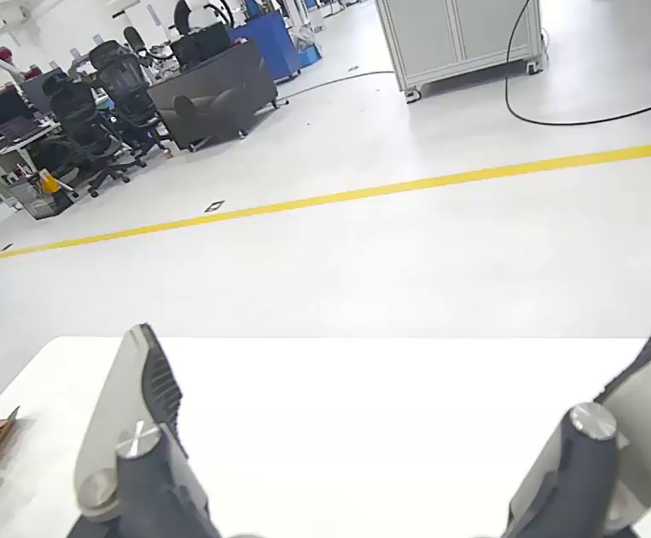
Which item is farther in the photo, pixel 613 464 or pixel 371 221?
pixel 371 221

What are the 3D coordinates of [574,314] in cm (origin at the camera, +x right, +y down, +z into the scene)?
(69.9, 12.5, 105.6)

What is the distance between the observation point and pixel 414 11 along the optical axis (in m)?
2.27

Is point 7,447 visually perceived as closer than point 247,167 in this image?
Yes

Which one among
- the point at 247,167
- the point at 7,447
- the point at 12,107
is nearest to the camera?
the point at 7,447

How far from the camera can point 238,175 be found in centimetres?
303.4

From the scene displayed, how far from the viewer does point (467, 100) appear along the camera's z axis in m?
2.58

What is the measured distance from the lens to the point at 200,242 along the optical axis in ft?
8.02

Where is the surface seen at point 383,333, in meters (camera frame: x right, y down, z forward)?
(0.183, 0.211, 1.324)

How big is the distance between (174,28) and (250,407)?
3.54 metres

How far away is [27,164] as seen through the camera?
157.21 inches

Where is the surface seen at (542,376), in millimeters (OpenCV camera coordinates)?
(191, 95, 335)

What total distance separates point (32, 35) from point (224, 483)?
8.71 m

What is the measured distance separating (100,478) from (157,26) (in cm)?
435.2

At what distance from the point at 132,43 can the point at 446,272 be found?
3552 mm

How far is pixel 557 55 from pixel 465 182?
165.4cm

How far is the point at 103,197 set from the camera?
396.5cm

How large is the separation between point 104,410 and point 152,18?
4286 millimetres

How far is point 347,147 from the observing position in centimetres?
269.6

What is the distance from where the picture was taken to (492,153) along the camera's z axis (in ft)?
6.38

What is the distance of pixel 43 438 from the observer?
56.8cm

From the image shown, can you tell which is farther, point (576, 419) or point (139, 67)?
point (139, 67)

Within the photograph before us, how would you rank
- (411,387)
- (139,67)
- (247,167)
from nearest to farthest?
(411,387) → (247,167) → (139,67)
